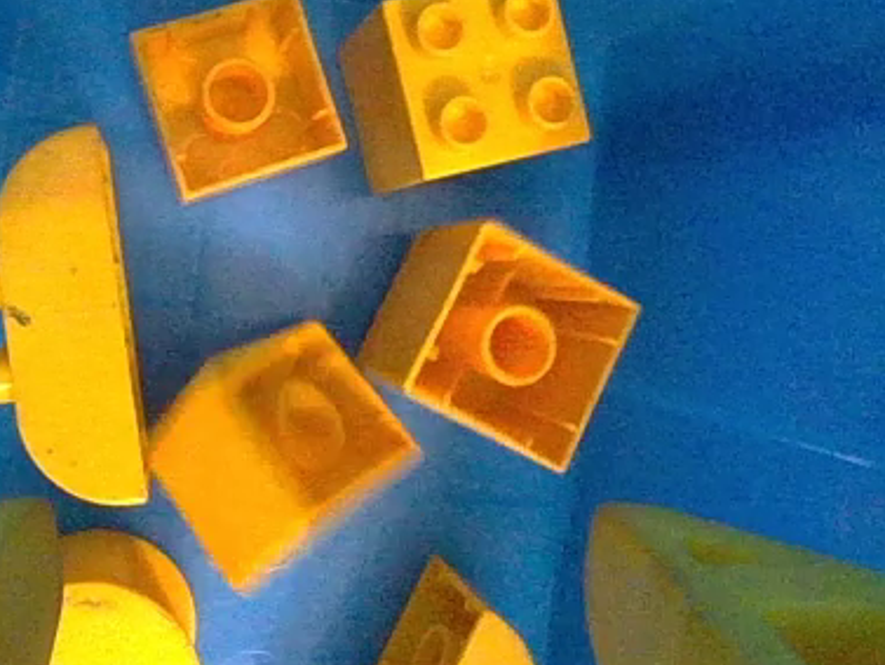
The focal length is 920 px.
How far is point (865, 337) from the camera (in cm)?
12.1
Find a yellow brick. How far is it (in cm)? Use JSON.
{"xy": [461, 76], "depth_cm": 15.6}
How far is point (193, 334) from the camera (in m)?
0.183
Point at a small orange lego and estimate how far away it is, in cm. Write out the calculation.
Pixel: (238, 88)
Edge pixels: (155, 120), (319, 65)
Apparent size = √((319 - 155)² + (120 - 65)²) = 173 px
Actual size ≈ 3.2 cm
Distance from the camera = focal length × actual size / apparent size = 920 × 3.2 / 173 = 17.0 cm
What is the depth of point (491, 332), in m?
0.158
